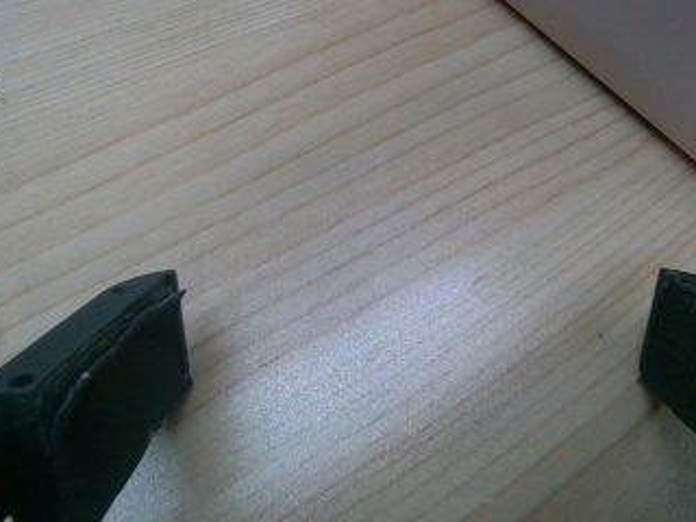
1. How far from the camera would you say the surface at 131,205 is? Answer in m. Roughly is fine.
approximately 0.12 metres
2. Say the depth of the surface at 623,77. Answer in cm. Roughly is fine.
approximately 13 centimetres
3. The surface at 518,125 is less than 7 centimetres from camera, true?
no
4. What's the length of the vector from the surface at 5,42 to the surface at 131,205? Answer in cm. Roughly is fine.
approximately 8 centimetres
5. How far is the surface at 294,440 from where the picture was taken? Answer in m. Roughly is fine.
approximately 0.10 metres
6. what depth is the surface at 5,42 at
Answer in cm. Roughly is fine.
approximately 15 centimetres
